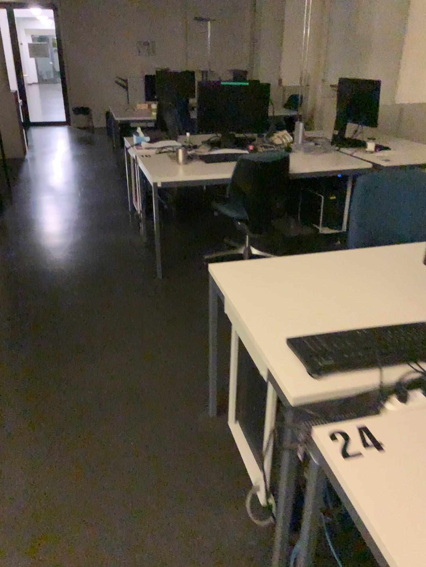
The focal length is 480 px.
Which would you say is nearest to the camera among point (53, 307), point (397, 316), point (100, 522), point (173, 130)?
point (397, 316)

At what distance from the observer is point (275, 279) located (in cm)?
166

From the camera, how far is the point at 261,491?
5.23 ft

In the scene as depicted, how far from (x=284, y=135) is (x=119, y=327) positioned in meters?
2.26

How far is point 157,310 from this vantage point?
297 centimetres

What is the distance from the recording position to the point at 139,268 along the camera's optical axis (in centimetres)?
356

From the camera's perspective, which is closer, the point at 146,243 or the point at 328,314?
the point at 328,314

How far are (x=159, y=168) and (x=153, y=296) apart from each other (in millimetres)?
935

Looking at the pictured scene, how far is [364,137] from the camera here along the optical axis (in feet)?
14.8

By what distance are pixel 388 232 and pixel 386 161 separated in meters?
1.93

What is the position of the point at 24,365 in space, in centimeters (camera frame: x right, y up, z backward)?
(-96, -45, -243)

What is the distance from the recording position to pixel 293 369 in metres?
1.19

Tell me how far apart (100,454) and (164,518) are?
0.40 meters

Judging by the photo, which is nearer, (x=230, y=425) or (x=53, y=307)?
(x=230, y=425)

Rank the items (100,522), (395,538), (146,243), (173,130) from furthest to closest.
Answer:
1. (173,130)
2. (146,243)
3. (100,522)
4. (395,538)

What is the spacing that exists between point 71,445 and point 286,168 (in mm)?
2578

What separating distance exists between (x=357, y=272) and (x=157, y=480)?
106cm

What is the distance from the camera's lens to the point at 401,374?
1.17 meters

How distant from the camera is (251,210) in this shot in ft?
10.6

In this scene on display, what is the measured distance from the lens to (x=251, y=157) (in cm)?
320

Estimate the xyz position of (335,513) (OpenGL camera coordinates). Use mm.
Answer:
(372, -716, -1439)

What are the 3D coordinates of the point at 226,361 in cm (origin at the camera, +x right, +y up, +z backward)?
(7, -44, -250)

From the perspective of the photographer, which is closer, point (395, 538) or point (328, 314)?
point (395, 538)
